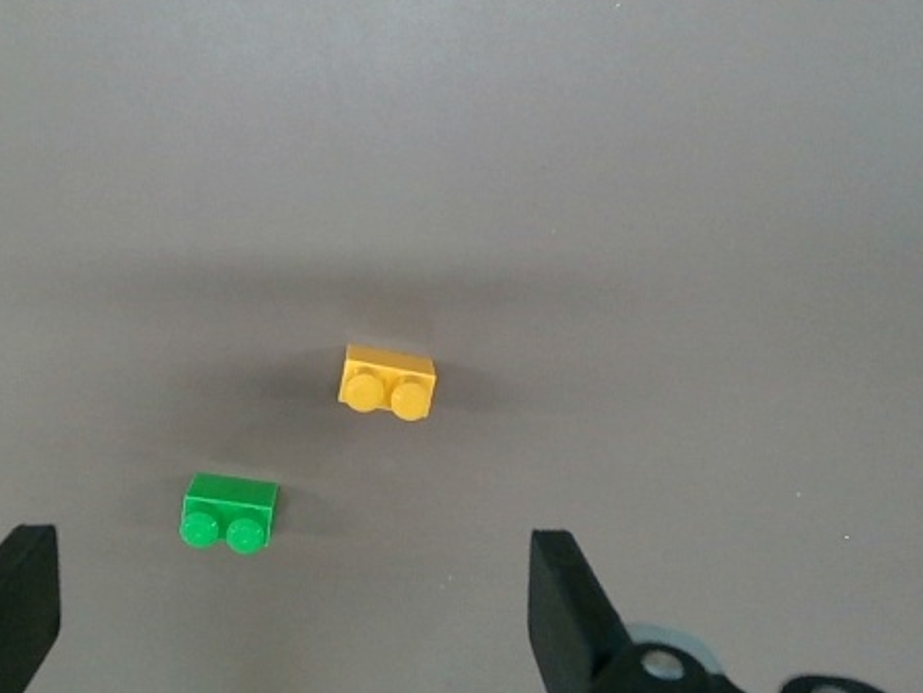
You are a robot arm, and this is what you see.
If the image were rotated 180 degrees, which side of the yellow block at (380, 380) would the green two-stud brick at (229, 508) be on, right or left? right
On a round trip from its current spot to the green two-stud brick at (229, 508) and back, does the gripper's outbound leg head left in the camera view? yes
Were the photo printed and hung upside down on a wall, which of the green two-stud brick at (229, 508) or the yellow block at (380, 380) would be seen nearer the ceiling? the green two-stud brick
